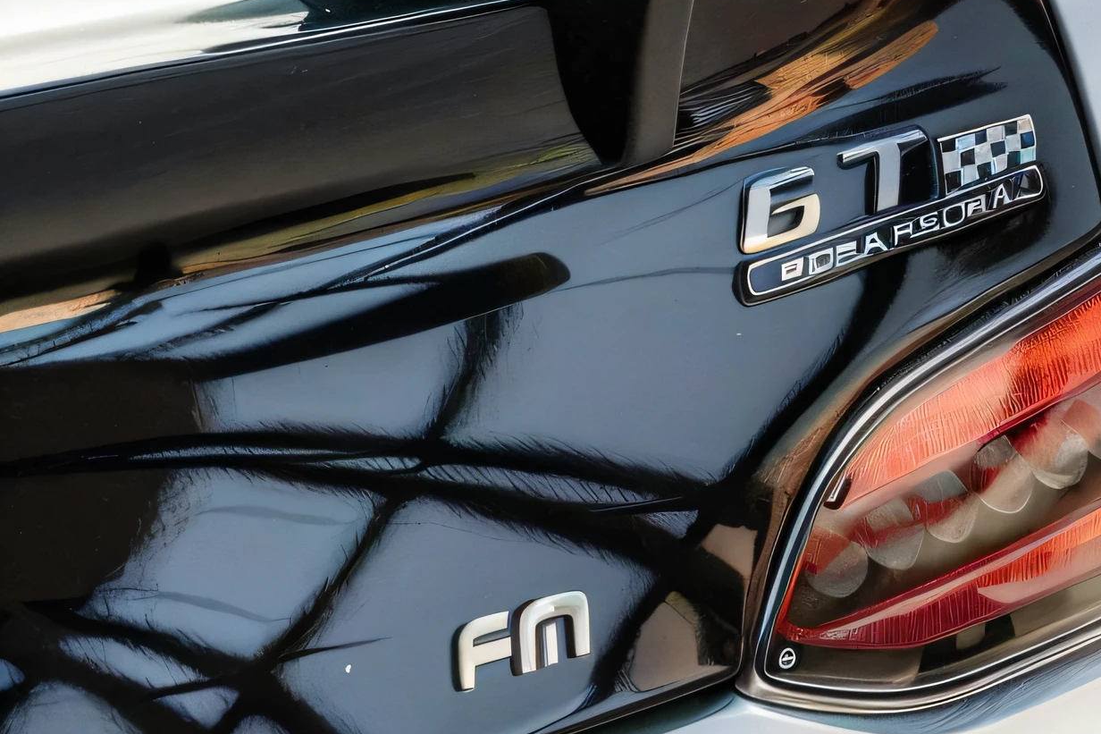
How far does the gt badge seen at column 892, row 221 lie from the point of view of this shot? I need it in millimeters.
1202 millimeters.

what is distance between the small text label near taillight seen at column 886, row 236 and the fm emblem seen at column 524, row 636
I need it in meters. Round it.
0.24 meters.

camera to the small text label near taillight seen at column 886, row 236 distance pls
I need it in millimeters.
1202 millimeters.

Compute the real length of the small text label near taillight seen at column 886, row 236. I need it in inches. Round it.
6 inches.

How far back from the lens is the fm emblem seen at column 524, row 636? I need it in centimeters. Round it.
117 centimeters.

